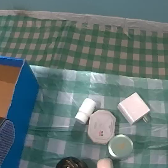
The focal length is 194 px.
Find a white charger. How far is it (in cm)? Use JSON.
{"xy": [133, 108], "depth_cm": 38.3}
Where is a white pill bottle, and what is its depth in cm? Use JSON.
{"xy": [86, 110], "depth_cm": 38.5}
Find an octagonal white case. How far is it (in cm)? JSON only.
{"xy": [102, 125], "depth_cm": 37.0}
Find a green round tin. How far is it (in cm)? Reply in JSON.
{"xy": [120, 147], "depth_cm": 30.8}
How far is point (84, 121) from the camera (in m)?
0.38
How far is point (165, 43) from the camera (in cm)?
92.2
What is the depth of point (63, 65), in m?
0.86
